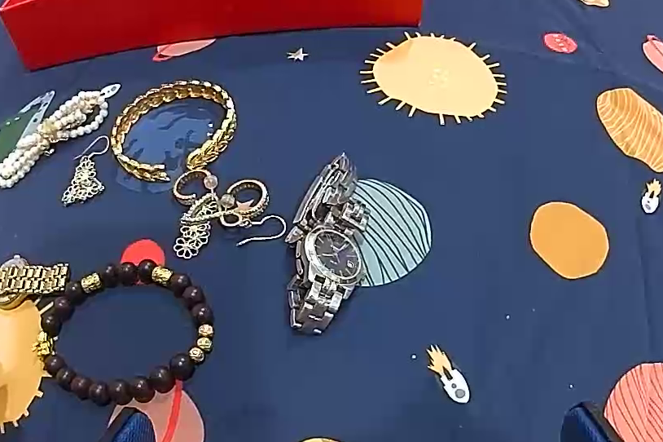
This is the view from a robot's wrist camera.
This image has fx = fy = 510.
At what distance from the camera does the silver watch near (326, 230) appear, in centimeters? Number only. 17.5
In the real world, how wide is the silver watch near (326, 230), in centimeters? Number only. 2.4
